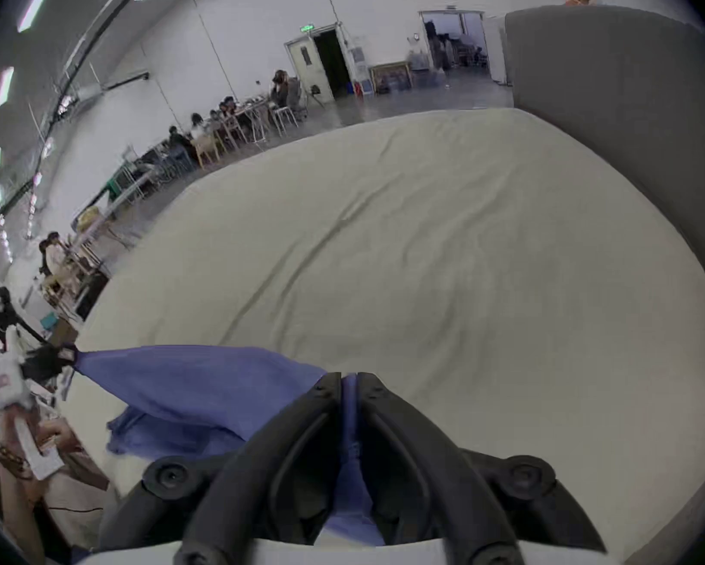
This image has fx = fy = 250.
1. So how far away from us is the spot at pixel (165,131) in this picture? Roughly is fine. Reply in plain English.
The camera sees the spot at pixel (165,131) at a depth of 231in.
2. Which is the far one, the spot at pixel (176,331) or the spot at pixel (368,122)? Reply in plain English.
Between the spot at pixel (176,331) and the spot at pixel (368,122), the object deeper in the scene is the spot at pixel (368,122).
3. the depth at the spot at pixel (215,321)? Roughly is fine. Reply in plain English.
From where the picture was taken, the spot at pixel (215,321) is about 16in away.
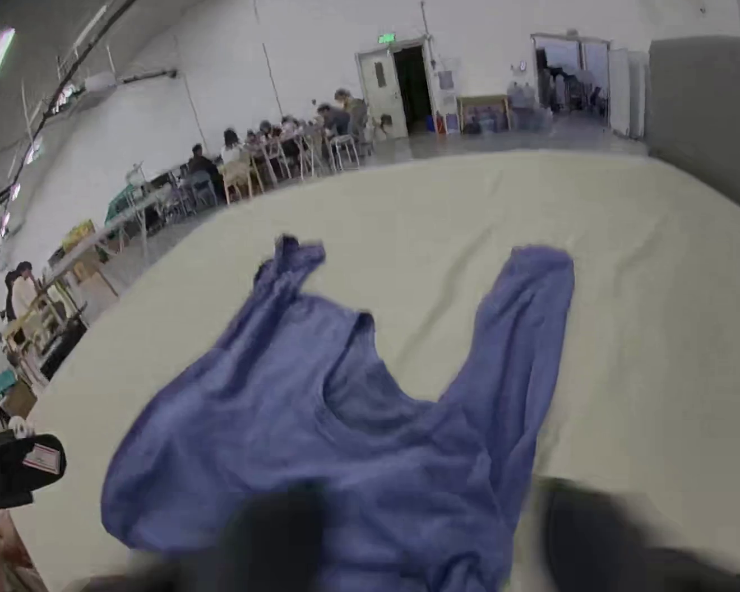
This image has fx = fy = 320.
4. So how far away from us is the spot at pixel (160,234) in this picture? Roughly is fine. Reply in plain English.
The camera sees the spot at pixel (160,234) at a depth of 241in.
5. Which is the far one, the spot at pixel (569,243) or the spot at pixel (620,294)? Reply in plain English.
Between the spot at pixel (569,243) and the spot at pixel (620,294), the object deeper in the scene is the spot at pixel (569,243).
6. the depth at the spot at pixel (592,265)? Roughly is fine. Reply in plain English.
From where the picture was taken, the spot at pixel (592,265) is about 14in away.
